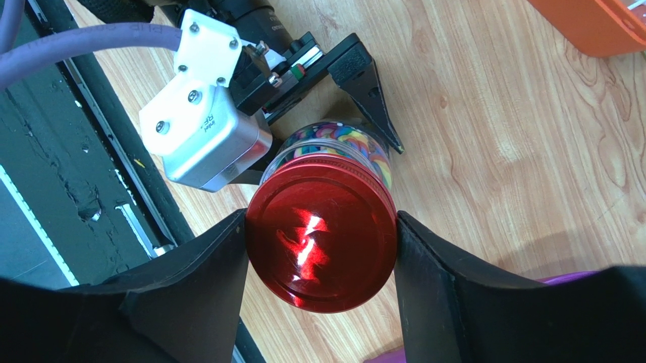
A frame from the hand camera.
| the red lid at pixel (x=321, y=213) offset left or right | Right 2 millimetres. |
